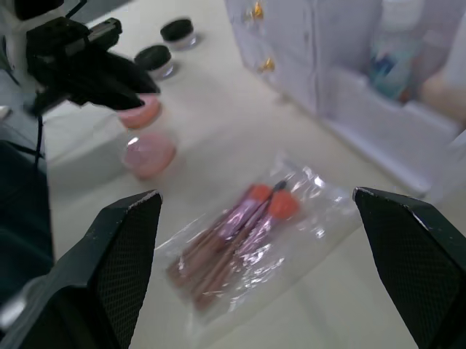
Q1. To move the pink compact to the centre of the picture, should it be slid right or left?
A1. Right.

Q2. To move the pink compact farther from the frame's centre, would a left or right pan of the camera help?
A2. Right.

